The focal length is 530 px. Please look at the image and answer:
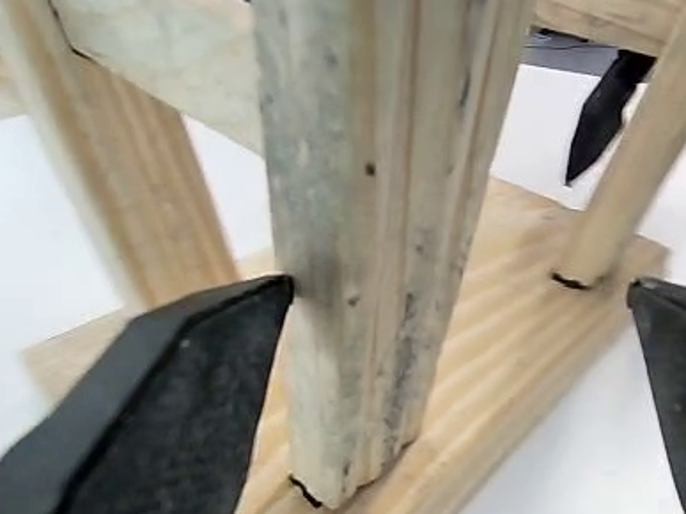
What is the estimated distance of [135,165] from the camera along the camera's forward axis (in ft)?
0.494

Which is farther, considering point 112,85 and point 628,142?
point 628,142

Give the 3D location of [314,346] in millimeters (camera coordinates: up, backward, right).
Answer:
(-19, -115, -5)

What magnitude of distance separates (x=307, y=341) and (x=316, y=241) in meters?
0.029

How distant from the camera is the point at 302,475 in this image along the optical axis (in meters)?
0.150

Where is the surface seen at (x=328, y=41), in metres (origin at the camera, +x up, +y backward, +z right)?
(0.029, -0.072, -0.002)

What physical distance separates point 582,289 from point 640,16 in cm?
12.3

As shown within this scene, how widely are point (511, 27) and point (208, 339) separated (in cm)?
6.7

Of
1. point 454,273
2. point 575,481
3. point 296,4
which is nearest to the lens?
point 296,4

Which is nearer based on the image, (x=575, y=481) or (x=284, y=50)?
(x=284, y=50)

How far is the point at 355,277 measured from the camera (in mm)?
98

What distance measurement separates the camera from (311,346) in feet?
0.380

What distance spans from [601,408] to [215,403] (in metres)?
0.174

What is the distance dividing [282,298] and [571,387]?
160 mm

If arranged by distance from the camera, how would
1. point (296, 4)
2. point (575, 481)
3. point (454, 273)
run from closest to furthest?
point (296, 4) → point (454, 273) → point (575, 481)

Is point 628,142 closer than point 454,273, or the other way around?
point 454,273

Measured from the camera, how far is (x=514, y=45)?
0.289 feet

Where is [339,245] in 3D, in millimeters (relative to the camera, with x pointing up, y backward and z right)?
(2, -92, 0)

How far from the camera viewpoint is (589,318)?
0.220 m

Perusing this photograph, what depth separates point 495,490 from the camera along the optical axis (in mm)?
174

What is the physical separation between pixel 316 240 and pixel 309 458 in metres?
0.072

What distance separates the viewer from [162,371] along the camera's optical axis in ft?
0.217

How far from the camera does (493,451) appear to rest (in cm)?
17.5
